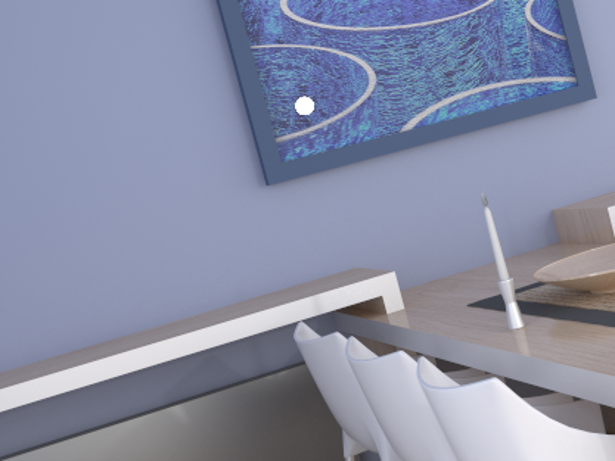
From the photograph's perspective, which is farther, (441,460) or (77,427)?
(77,427)

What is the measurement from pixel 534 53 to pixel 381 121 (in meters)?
0.63

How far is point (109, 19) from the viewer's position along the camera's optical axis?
14.3 ft

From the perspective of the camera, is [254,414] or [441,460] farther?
[254,414]

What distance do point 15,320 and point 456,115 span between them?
1.61 metres

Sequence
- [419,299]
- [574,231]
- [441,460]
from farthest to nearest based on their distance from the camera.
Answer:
1. [574,231]
2. [419,299]
3. [441,460]

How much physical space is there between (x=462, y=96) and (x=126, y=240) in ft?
4.09

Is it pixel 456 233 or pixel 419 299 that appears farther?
pixel 456 233

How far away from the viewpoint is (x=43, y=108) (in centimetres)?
431

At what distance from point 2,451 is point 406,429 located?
1.75 metres

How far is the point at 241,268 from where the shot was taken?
175 inches

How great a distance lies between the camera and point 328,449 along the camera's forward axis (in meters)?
4.43

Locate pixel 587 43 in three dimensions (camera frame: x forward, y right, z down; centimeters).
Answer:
(474, 103, -69)

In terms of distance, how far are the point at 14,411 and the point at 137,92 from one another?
1094mm

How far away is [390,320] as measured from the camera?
394 cm

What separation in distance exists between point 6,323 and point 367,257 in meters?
1.20

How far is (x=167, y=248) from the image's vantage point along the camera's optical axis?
173 inches

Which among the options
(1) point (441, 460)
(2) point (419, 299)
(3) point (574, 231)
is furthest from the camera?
(3) point (574, 231)

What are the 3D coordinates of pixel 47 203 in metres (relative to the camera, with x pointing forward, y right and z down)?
(4.31, -0.82, -0.09)

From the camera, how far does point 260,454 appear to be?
14.4 ft

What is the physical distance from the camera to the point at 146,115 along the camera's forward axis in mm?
4379

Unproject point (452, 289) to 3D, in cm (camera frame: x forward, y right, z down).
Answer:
(424, 47, 19)

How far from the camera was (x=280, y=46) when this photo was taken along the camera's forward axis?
4409 millimetres
